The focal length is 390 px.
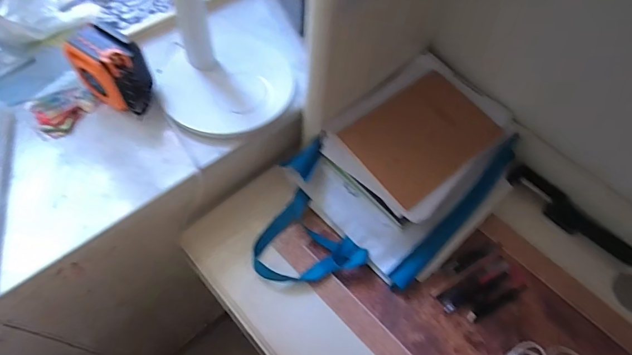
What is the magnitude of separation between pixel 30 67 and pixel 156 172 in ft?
1.04

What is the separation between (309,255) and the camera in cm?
66.7

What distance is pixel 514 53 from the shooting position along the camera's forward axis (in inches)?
32.43

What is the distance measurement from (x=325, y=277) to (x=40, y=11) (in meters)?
0.68

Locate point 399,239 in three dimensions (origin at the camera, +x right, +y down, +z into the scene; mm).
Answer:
(138, 102, 644)

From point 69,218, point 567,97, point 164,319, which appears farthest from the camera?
point 164,319

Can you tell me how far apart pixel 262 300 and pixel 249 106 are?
31.4 centimetres

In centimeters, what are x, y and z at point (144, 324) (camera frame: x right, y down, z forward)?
(-52.0, 44.6, 118.8)

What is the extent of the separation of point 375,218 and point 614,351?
1.374 feet

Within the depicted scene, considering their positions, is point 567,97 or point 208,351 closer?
point 567,97

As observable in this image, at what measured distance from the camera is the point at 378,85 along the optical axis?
759 mm

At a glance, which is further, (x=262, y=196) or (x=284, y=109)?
(x=262, y=196)

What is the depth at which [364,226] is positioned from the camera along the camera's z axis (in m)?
0.67

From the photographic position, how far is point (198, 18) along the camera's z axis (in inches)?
22.91

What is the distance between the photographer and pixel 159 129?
23.77 inches

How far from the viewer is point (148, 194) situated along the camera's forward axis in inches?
21.81

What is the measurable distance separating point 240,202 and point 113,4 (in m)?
0.44

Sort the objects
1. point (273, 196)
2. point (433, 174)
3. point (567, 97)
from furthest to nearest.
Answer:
point (567, 97)
point (273, 196)
point (433, 174)

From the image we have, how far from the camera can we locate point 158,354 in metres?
1.20

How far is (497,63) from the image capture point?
2.794 ft

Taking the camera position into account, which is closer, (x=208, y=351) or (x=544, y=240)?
(x=544, y=240)

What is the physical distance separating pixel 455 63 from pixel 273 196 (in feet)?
1.75

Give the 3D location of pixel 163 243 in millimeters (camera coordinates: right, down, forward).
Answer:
(-262, 113, 670)
